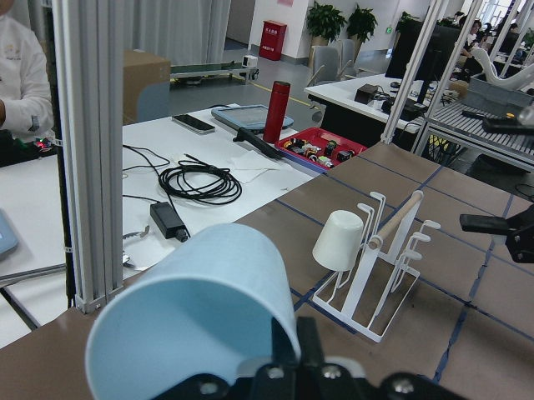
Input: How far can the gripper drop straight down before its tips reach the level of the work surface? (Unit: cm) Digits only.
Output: 35.6
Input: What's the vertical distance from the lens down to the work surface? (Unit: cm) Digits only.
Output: 48.4
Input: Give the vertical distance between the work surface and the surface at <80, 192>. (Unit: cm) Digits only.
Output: 21.5
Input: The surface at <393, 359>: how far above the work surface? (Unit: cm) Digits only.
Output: 0.0
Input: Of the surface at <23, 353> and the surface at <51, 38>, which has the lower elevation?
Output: surface at <23, 353>
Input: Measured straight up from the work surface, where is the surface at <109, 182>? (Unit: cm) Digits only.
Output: 21.6
